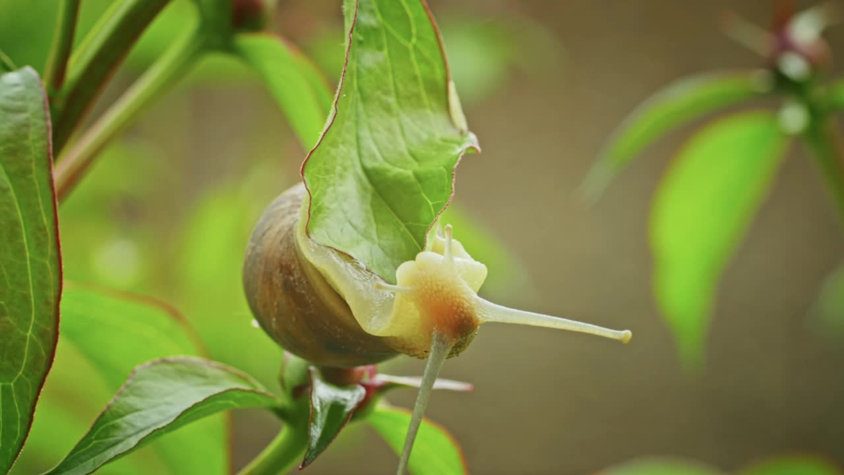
For my depth test, please say which of the snail at <371, 305> and the plant stem at <127, 109> is the farther object. Answer in JSON.
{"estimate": "plant stem"}

Depth estimate for the snail shell at <302, 295>, please. Report lengths in meters. Answer in JSON.
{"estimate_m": 0.162}

Does the snail at <371, 305> measure less than 0.01 m from side to side? Answer in JSON.
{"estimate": false}

Set the gripper width for the plant stem at <127, 109>: how wide is it, in meters? Answer in JSON.
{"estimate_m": 0.004}

I'd like to know the distance between the plant stem at <127, 109> and the snail shell at <302, 295>. Report lengths in meters. Answer in JSON.
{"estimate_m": 0.062}

